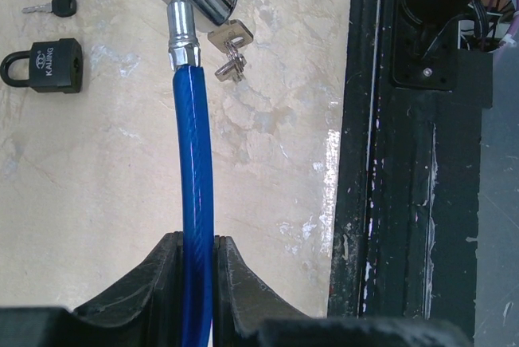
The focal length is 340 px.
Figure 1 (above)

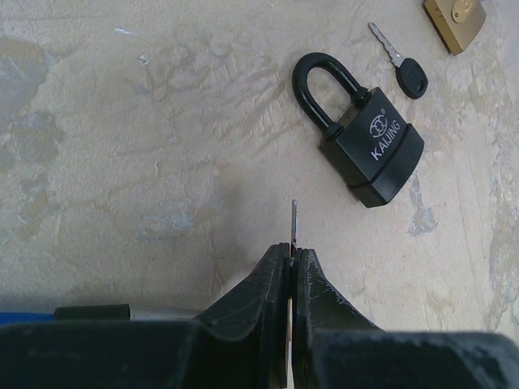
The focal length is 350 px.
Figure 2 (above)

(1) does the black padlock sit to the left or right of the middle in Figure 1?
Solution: left
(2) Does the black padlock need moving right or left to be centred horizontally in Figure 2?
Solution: left
